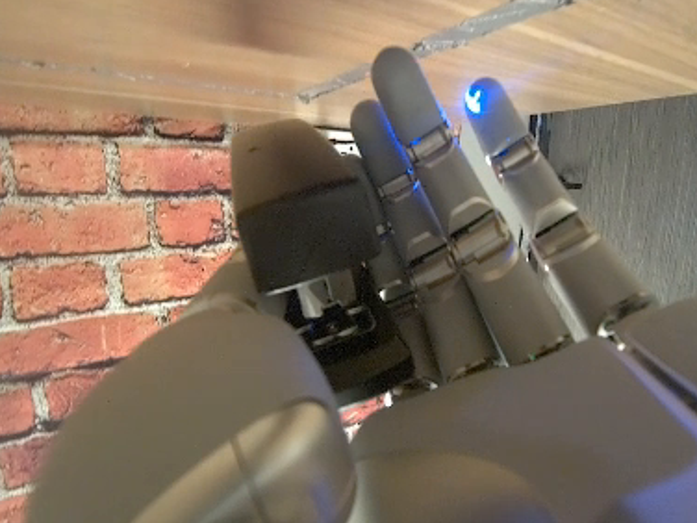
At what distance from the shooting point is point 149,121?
1.904 ft

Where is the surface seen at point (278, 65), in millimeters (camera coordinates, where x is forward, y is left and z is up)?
(273, 42, 114)

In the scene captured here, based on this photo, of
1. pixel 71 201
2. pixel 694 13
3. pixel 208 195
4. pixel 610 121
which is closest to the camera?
pixel 694 13

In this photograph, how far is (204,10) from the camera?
185 mm

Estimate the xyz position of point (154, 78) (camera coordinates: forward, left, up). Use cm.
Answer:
(33.1, 14.0, 12.4)

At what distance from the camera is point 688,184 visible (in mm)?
1216

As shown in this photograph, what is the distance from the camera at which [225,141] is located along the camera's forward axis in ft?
2.04

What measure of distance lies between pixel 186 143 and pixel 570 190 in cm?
153.5

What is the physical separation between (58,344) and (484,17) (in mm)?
613

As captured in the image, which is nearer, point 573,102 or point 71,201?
point 573,102

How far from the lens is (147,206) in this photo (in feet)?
1.95

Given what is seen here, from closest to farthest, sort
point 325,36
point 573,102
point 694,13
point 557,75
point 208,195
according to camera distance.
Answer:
point 694,13 < point 325,36 < point 557,75 < point 573,102 < point 208,195

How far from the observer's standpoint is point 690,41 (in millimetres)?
175

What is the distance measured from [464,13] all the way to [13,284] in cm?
59.4

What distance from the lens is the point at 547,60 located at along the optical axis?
0.723ft

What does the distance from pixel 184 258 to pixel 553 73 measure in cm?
52.9

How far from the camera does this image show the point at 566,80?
10.17 inches

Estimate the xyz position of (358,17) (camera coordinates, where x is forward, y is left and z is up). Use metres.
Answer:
(0.180, -0.006, 0.096)

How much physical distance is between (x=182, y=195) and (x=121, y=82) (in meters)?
0.26

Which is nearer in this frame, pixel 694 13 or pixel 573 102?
pixel 694 13

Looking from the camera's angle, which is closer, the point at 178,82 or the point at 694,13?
the point at 694,13

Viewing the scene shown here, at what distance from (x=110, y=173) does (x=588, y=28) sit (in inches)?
22.40

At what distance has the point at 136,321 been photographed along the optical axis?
0.61 meters
